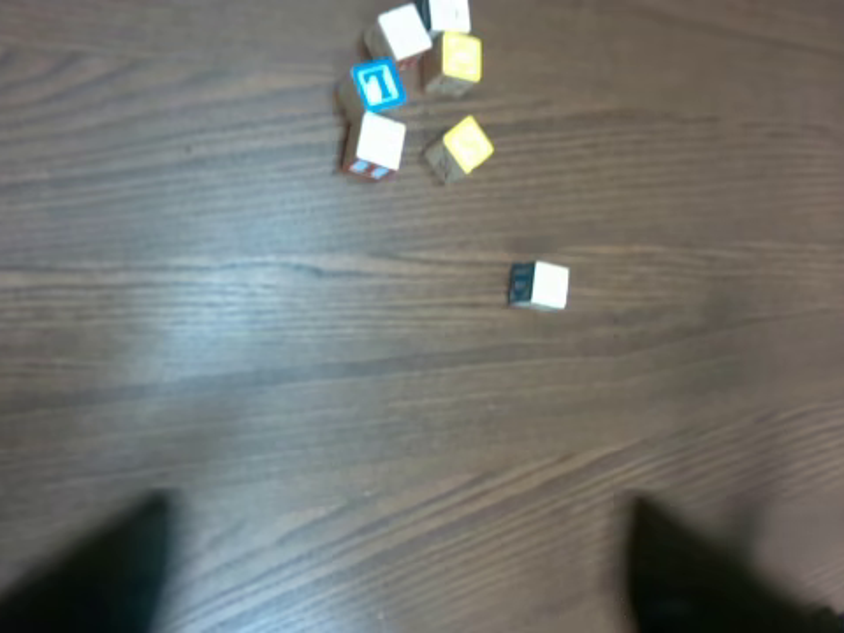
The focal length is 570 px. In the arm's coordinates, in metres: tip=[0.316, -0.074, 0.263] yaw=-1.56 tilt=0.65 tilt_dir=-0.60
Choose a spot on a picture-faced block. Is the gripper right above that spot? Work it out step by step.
Picture-faced block: pixel (375, 146)
Going straight down, the gripper lands at: (208, 397)
Offset right in the picture ≈ 0.094 m
Offset up in the picture ≈ 0.158 m
Picture right, in the arm's axes = (cos(yaw), sin(yaw)) = (cos(-1.56), sin(-1.56)) = (0.011, -1.000)
Picture up, in the arm's axes = (-sin(yaw), cos(yaw)) = (1.000, 0.011)
Move = offset right · picture right + offset up · picture up = 0.094 · (0.011, -1.000) + 0.158 · (1.000, 0.011) = (0.159, -0.092) m
Goal = tip + move = (0.316, -0.074) + (0.159, -0.092) = (0.475, -0.166) m
Length of the move = √(0.159² + (-0.092)²) = 0.184 m
Lined up (within 0.02 m)? 0.184 ≥ 0.02, so no
